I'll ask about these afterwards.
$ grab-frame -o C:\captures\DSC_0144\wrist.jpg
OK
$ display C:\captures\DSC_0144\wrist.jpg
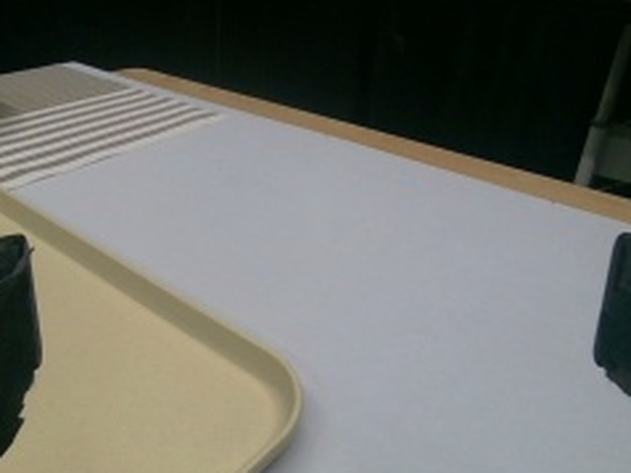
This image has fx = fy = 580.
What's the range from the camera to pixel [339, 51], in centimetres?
Close to 138.4 cm.

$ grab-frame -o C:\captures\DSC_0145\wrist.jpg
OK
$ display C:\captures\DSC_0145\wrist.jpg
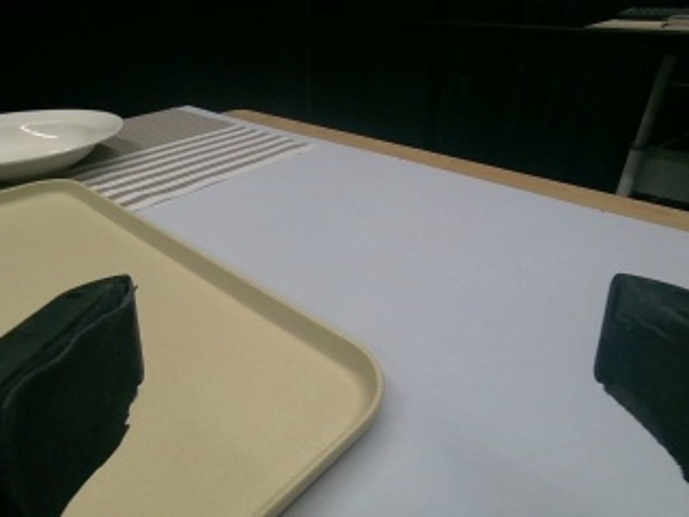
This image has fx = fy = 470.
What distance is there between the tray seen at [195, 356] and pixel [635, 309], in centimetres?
That's roughly 19.7 cm.

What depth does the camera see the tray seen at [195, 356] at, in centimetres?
Roughly 23.0 cm.

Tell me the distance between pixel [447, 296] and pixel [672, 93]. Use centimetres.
Straight line: 147.5 cm.

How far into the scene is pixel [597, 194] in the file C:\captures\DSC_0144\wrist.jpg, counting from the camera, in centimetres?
Estimated at 48.3 cm.

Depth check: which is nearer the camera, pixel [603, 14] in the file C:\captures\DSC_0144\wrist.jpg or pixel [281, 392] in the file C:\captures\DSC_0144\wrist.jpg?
Going with pixel [281, 392] in the file C:\captures\DSC_0144\wrist.jpg.

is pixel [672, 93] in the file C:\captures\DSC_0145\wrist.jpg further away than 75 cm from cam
Yep.

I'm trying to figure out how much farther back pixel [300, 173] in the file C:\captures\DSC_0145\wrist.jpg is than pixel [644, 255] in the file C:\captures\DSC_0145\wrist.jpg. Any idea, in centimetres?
It's 12.3 cm deeper.

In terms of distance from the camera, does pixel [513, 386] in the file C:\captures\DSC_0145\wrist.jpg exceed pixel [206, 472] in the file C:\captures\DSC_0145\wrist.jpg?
Yep.

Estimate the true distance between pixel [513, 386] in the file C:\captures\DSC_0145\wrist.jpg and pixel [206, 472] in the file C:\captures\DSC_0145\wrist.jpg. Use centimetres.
Roughly 14.3 cm in a straight line.

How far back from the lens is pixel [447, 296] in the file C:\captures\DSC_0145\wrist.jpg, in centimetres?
I'd estimate 28.7 cm.

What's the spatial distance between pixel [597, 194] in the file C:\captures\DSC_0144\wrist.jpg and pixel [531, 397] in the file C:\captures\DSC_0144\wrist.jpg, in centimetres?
Looks like 28.3 cm.

